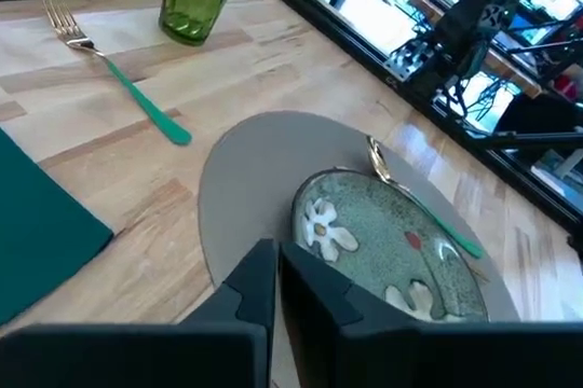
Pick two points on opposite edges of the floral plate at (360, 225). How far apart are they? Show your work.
Real size ≈ 22.4 cm
Edges: (301, 186), (486, 310)
Apparent size = sqrt((486 - 301)^2 + (310 - 186)^2) = 223 px
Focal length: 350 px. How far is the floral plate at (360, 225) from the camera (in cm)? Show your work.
Depth = focal length * real size / apparent size = 350 * 22.4 / 223 = 35.2 cm
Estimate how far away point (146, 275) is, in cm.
24.4
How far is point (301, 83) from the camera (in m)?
0.51
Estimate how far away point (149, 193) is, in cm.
28.4
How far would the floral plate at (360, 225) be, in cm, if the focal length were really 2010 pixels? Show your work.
Depth = focal length * real size / apparent size = 2010 * 22.4 / 223 = 201.9 cm
